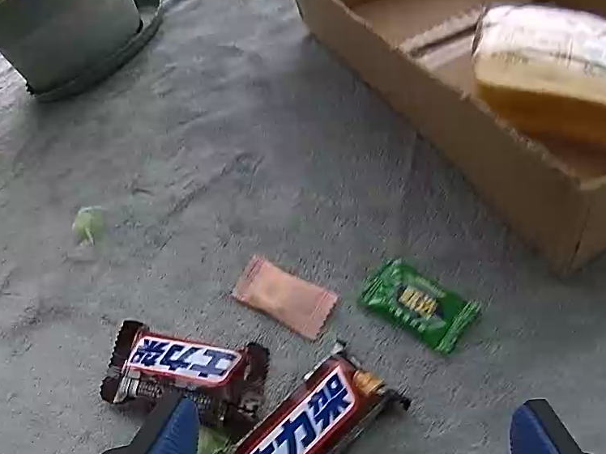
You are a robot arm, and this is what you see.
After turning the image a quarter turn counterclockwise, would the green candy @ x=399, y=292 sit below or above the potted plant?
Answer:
Above
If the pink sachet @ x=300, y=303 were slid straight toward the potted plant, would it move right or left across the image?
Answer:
Left
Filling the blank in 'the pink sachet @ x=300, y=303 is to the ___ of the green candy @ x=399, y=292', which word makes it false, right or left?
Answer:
Right
